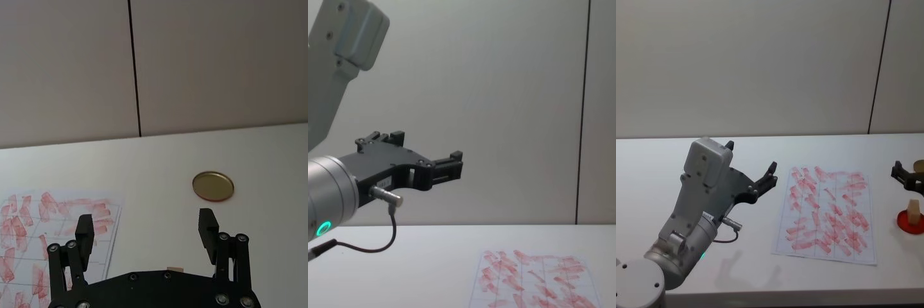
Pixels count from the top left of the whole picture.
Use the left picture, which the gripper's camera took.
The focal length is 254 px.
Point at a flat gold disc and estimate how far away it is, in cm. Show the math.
Location: (212, 186)
Endpoints: (192, 186), (233, 186)
Apparent size = 233 - 192 = 41 px
Physical size: about 6.5 cm
Distance from the camera = focal length * physical size / apparent size = 254 * 6.5 / 41 = 40.3 cm
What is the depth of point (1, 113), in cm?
50.1
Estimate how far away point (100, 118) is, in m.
0.52
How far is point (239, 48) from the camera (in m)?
0.43
